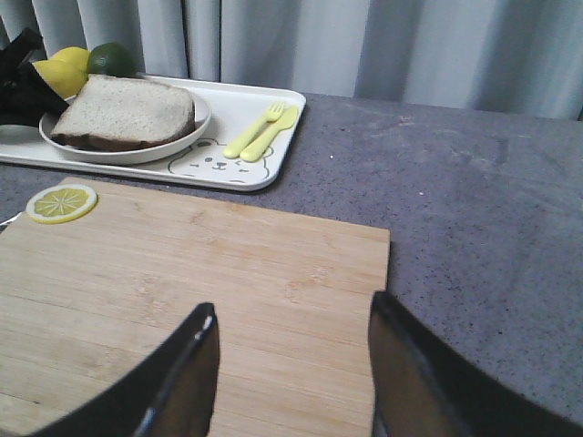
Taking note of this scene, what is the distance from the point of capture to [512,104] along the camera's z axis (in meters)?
0.695

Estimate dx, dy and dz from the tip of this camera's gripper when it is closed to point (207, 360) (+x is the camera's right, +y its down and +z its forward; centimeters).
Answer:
(-2.0, 0.0, -2.3)

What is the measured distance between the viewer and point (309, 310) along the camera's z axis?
32.3 centimetres

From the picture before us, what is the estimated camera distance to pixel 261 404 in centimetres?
26.5

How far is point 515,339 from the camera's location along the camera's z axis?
0.328 meters

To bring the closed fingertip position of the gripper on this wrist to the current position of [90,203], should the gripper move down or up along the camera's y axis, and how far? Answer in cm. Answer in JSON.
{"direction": "up", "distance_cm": 3.6}

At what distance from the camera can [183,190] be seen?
0.471 m

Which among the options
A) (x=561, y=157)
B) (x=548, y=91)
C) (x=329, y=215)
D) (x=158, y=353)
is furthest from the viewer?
(x=548, y=91)

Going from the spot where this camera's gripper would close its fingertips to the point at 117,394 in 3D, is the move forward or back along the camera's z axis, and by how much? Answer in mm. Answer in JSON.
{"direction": "back", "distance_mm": 43}

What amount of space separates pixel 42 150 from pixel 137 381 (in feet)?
1.700

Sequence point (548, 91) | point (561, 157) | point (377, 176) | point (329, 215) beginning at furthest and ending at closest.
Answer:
point (548, 91)
point (561, 157)
point (377, 176)
point (329, 215)

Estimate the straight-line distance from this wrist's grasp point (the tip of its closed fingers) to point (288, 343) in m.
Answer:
0.192

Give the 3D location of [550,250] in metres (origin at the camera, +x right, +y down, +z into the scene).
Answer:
(0.237, 0.039, 0.410)

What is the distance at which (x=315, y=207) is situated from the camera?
454 mm

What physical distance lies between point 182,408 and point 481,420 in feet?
0.155

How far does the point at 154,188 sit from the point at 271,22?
0.372 meters

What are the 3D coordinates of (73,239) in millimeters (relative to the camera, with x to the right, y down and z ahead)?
(-181, 27, 380)

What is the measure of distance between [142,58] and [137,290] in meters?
0.553

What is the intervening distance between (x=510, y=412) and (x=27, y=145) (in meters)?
0.581

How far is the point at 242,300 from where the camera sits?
12.95 inches

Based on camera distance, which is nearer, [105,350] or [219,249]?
[105,350]

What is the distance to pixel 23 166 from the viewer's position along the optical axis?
49.4 cm

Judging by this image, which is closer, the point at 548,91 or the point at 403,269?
the point at 403,269

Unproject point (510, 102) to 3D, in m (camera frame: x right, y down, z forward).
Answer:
(0.341, -0.163, 0.696)

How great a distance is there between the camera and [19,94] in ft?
1.653

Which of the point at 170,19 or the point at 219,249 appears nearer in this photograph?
the point at 219,249

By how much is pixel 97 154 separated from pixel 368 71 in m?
0.424
